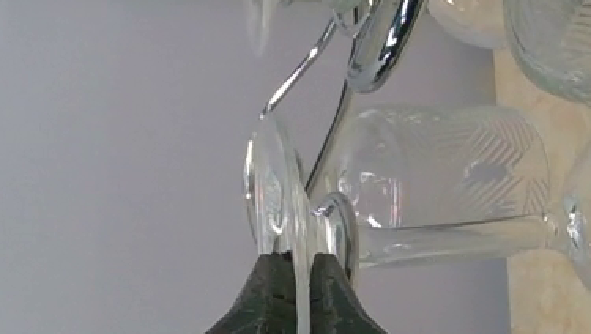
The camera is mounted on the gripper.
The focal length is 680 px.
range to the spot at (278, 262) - 14 cm.
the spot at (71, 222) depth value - 76 cm.
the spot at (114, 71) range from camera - 80 cm.
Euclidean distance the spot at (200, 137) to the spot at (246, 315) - 71 cm.
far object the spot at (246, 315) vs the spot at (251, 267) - The spot at (251, 267).
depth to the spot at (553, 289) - 67 cm.
